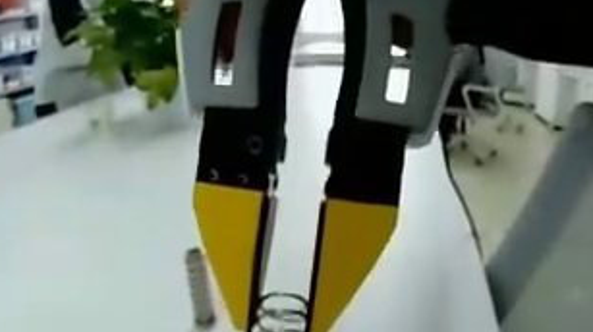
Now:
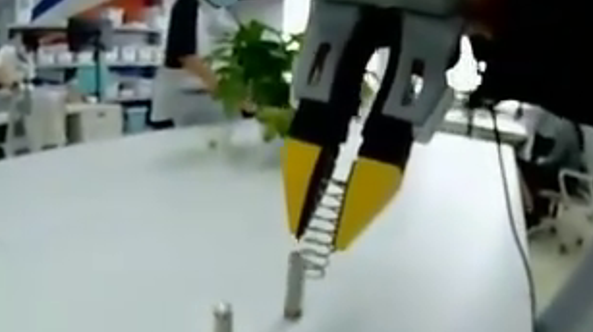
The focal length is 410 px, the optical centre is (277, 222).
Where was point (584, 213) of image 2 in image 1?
[492, 124]
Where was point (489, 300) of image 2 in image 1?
[430, 249]
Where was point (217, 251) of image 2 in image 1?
[110, 250]
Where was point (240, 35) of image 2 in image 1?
[109, 1]
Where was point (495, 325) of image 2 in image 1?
[444, 279]
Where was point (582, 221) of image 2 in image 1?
[491, 132]
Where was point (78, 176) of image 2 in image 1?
out of view
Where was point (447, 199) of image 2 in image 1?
hidden
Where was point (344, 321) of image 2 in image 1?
hidden
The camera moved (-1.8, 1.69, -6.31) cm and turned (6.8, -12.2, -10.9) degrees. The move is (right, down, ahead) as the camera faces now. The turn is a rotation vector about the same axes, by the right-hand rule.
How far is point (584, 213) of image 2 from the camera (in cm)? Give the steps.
In image 1: (492, 124)
Lens distortion: too large to triangulate
Estimated depth ≈ 296.3 cm
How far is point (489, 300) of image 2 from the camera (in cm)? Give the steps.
In image 1: (430, 249)
Lens distortion: too large to triangulate
Estimated depth ≈ 37.0 cm
